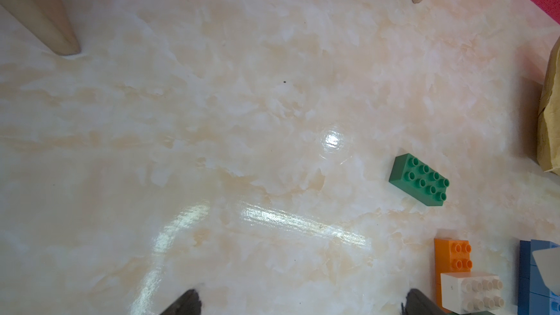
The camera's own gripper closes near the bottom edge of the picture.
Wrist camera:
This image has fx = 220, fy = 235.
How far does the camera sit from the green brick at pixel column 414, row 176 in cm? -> 23.2
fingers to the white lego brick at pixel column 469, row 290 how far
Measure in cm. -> 21.7
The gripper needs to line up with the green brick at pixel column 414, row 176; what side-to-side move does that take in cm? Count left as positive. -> -11.8
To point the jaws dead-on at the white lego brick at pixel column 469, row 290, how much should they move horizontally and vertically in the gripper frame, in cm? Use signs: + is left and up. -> (-16.8, -10.7)
